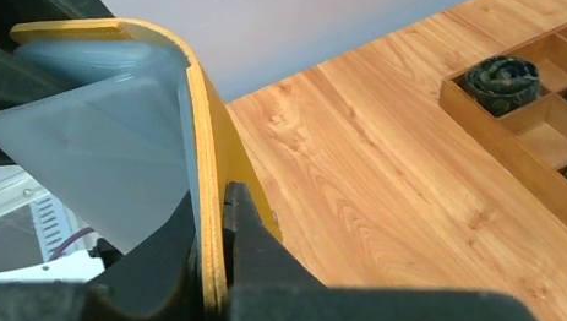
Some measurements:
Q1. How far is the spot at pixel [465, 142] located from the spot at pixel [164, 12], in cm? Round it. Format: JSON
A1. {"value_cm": 40}

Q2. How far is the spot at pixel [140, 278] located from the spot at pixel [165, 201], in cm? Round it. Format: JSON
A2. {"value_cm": 9}

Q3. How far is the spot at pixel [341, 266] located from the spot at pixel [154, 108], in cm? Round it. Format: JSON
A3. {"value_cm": 45}

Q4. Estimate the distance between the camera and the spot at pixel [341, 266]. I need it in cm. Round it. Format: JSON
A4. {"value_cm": 57}

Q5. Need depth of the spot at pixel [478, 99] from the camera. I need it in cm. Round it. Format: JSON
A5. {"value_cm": 63}

